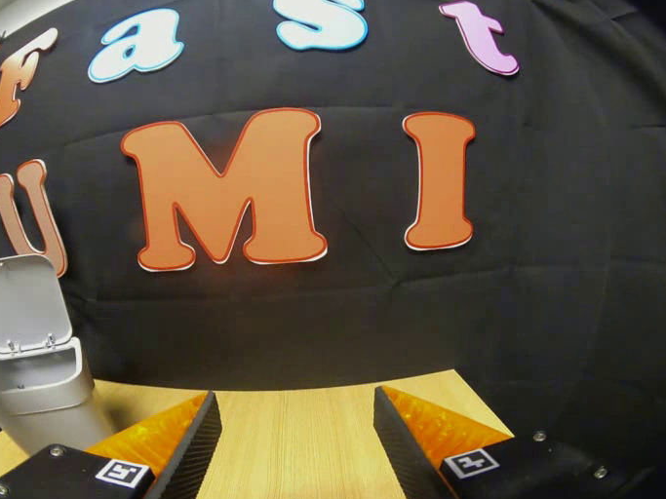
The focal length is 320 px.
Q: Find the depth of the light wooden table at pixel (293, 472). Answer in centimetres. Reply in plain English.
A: It's 42 cm away.
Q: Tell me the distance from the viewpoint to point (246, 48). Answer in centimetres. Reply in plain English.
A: 48 cm.
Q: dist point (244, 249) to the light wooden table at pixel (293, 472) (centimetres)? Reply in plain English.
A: 48 cm
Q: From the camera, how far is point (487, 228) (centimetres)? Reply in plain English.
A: It's about 67 cm away.
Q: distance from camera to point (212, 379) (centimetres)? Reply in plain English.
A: The depth is 61 cm.
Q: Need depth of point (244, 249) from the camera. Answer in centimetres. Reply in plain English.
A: 58 cm or so.
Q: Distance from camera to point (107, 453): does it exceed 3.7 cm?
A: yes
